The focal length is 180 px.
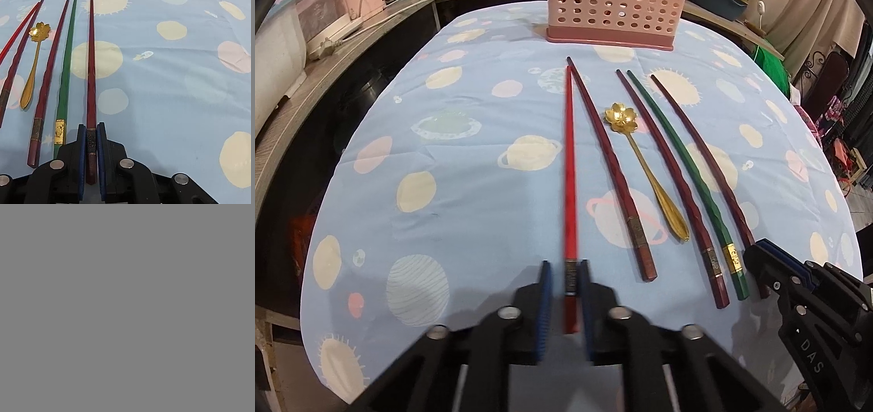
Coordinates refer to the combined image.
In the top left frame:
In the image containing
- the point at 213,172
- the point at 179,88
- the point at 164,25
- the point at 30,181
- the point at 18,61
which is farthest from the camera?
the point at 164,25

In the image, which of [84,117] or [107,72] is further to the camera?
[107,72]

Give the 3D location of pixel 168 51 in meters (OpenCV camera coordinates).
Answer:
(0.045, -0.049, 0.168)

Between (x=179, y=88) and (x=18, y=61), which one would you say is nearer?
(x=179, y=88)

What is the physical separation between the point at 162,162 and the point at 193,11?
19.3 centimetres

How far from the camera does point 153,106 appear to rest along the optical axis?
139 mm

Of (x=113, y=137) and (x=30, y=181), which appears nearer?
(x=30, y=181)

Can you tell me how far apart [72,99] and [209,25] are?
184mm

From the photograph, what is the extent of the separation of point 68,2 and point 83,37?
0.096 m

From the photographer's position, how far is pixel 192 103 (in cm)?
13.9

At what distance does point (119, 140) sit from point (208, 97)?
0.273ft

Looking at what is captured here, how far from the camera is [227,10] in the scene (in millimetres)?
210

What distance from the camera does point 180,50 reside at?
0.169m

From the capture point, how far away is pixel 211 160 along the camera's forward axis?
116 mm

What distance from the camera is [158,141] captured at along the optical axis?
0.411ft

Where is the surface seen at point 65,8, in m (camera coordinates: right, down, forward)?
(-0.081, -0.134, 0.215)

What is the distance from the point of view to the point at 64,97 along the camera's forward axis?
142 mm

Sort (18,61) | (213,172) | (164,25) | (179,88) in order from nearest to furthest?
(213,172)
(179,88)
(18,61)
(164,25)

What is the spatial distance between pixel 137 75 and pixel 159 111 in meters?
0.039

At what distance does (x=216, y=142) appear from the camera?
0.123 m

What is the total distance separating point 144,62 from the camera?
161 mm

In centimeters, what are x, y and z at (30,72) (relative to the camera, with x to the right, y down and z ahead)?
(-9.5, -2.9, 15.8)

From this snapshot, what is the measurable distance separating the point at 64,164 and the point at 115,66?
10.8 centimetres
